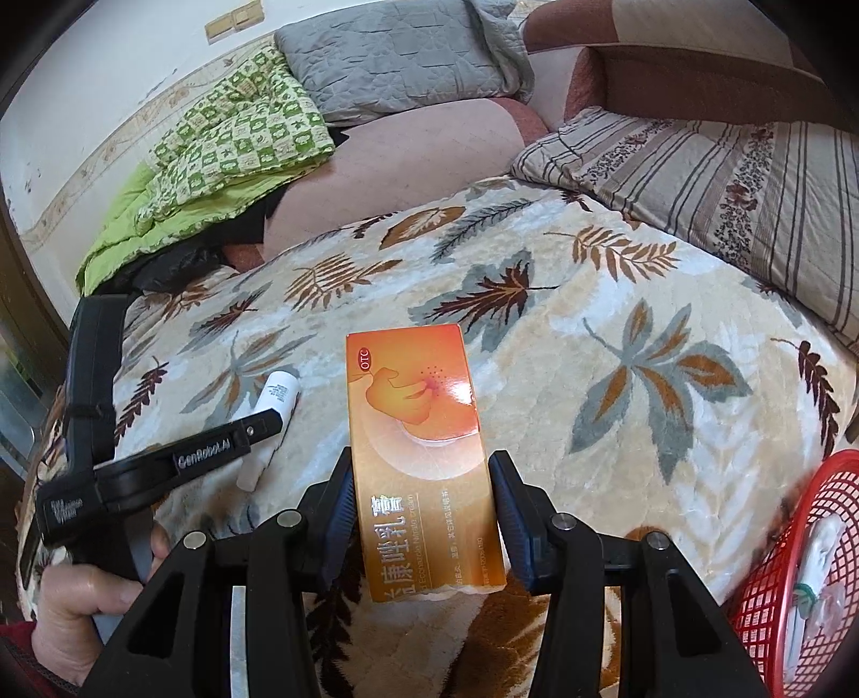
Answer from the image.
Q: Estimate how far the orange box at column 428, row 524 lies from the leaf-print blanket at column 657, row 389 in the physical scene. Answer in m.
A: Approx. 0.178 m.
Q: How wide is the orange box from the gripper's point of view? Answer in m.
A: Approx. 0.044 m.
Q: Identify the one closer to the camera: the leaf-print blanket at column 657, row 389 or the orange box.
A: The orange box.
